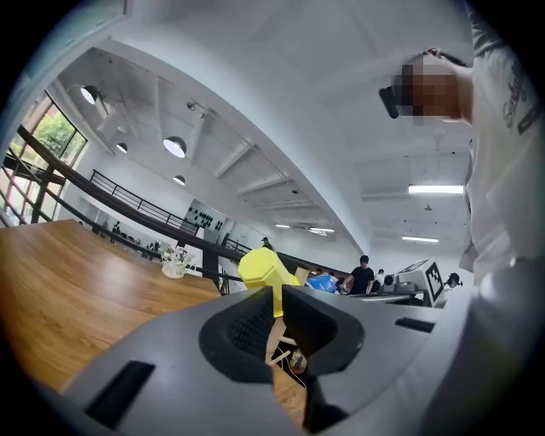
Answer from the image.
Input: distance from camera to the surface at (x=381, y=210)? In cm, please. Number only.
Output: 343.0
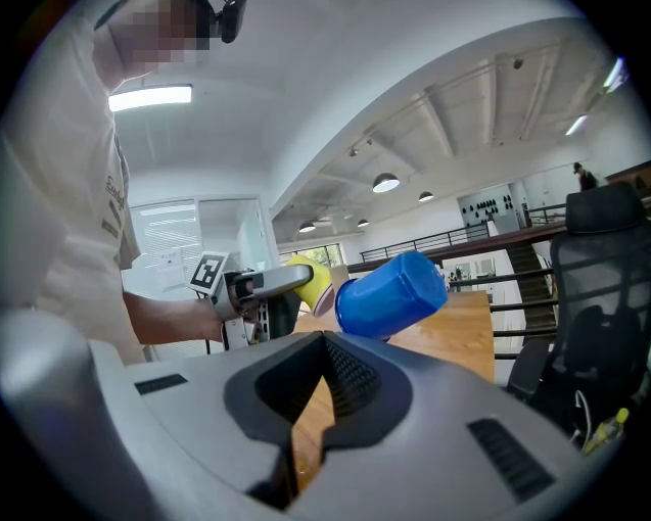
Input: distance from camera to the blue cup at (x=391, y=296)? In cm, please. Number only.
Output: 9.8
